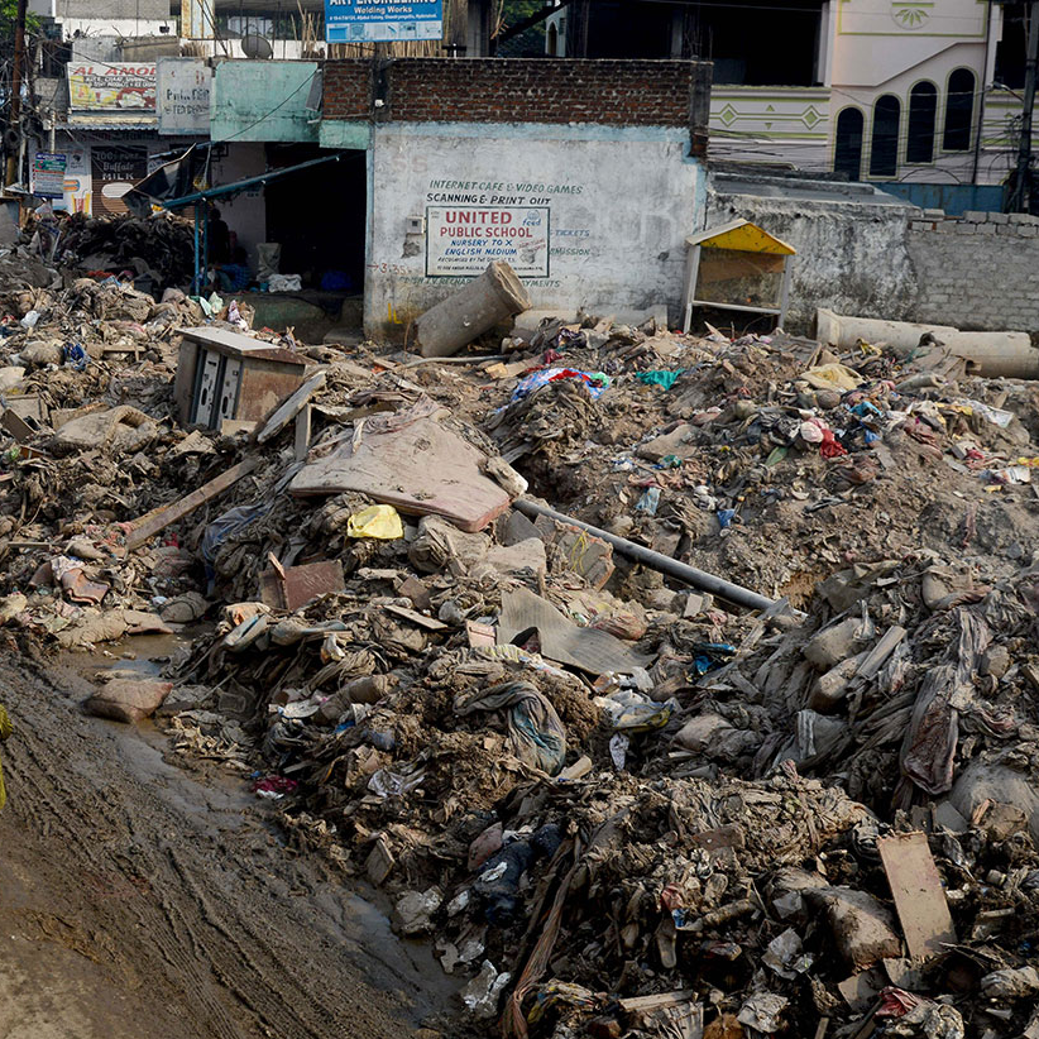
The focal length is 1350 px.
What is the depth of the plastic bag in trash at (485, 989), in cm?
652.0
